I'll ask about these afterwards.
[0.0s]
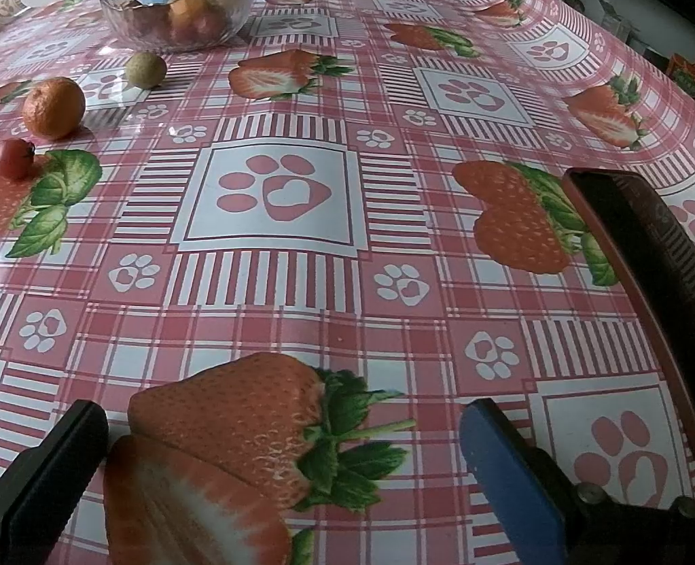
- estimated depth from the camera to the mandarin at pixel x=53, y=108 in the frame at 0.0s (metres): 0.170
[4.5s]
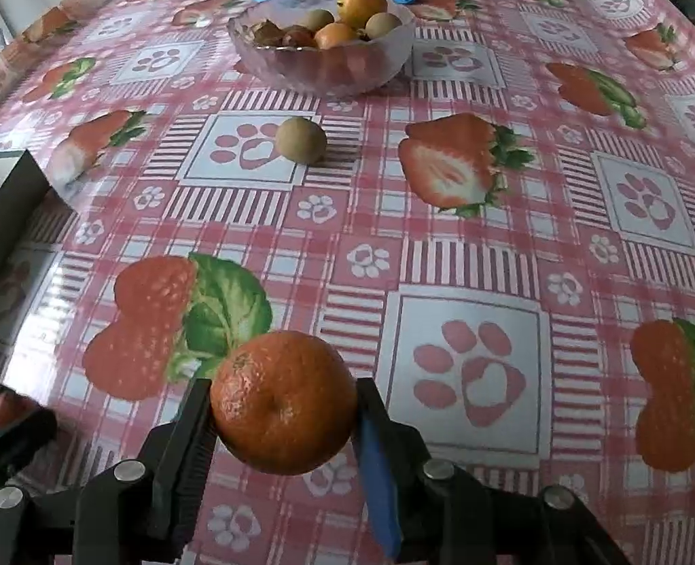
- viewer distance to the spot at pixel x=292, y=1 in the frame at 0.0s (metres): 0.384
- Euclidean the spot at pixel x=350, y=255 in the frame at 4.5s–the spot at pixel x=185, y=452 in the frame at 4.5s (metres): 0.129
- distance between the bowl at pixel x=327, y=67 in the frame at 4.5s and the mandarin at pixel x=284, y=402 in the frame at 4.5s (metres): 0.203
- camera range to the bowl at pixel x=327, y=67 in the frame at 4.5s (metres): 0.225
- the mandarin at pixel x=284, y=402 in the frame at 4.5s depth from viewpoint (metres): 0.094
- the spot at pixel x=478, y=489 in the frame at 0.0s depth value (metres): 0.105
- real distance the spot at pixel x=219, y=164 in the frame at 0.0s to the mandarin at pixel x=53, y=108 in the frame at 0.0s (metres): 0.106
